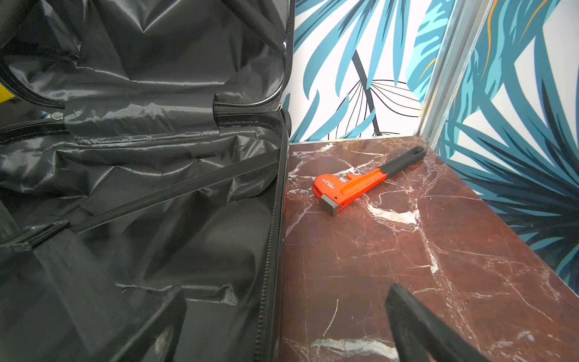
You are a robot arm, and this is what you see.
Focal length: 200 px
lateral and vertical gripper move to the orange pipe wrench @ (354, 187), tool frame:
right by 0.101 meters / down by 0.058 meters
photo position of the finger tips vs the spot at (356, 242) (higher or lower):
lower
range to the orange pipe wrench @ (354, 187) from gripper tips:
0.235 meters
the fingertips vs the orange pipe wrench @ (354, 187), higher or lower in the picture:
lower
